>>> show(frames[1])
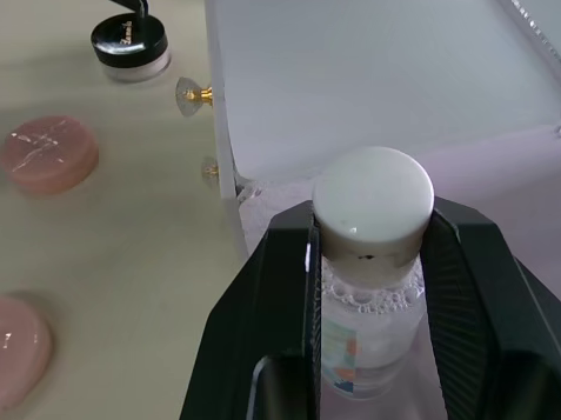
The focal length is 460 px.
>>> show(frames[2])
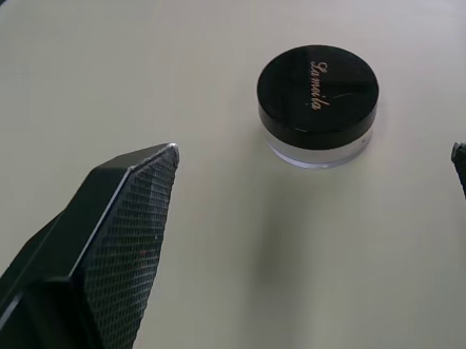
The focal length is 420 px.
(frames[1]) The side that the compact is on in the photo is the left.
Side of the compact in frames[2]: right.
